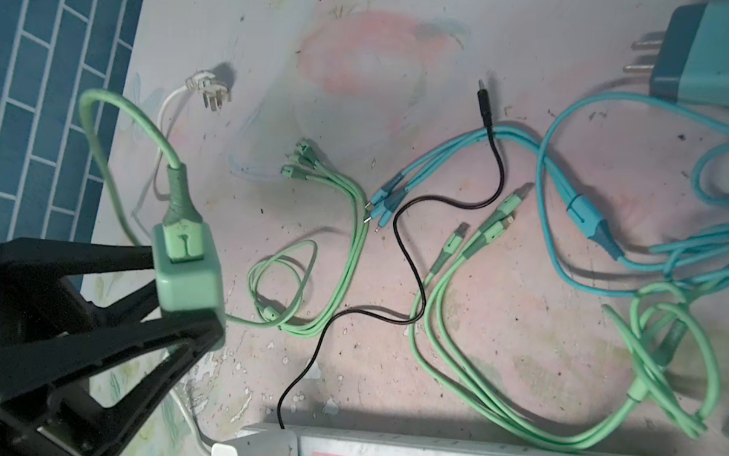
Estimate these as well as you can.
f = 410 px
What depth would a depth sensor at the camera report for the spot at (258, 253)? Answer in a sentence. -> The spot at (258, 253) sits 16.1 in from the camera.
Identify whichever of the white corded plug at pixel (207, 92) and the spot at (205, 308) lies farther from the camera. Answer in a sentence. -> When the white corded plug at pixel (207, 92) and the spot at (205, 308) are compared by camera distance, the farther is the white corded plug at pixel (207, 92).
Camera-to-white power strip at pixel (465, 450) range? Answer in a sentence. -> The depth of the white power strip at pixel (465, 450) is 9.4 in.
